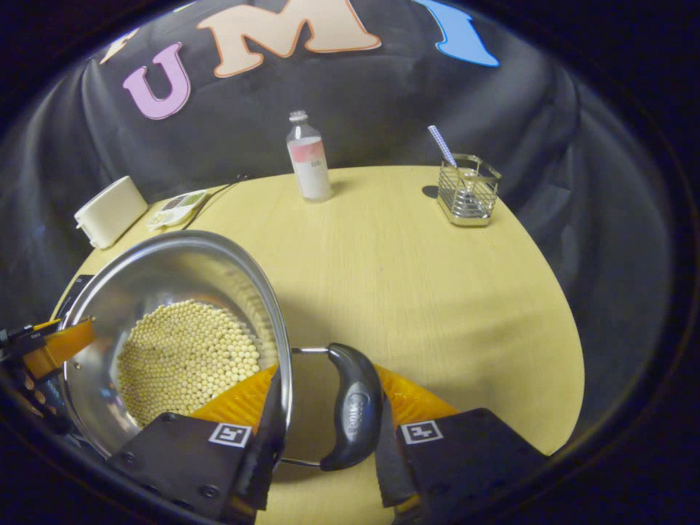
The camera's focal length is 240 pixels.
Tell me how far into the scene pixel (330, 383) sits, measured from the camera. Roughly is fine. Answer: Its depth is about 20 cm.
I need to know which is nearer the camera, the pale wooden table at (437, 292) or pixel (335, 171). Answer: The pale wooden table at (437, 292) is closest.
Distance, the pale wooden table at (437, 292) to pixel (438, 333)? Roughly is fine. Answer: Close to 6 cm.
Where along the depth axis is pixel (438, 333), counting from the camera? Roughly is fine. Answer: Looks like 23 cm.
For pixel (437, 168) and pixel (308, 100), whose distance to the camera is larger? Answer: Pixel (437, 168) is the farther one.
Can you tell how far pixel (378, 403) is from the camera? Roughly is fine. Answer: That's 9 cm.
